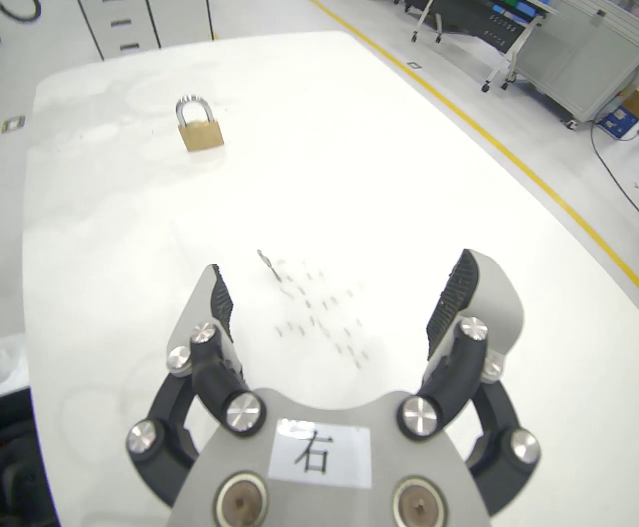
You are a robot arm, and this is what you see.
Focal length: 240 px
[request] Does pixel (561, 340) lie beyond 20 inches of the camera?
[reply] No
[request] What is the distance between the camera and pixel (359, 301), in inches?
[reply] 8.8
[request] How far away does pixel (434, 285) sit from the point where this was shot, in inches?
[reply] 9.5
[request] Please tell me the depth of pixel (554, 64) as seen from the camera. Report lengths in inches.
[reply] 81.9
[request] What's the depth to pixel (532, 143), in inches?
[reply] 73.7
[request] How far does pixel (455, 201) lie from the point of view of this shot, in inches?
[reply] 12.0
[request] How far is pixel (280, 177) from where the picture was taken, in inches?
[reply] 11.4
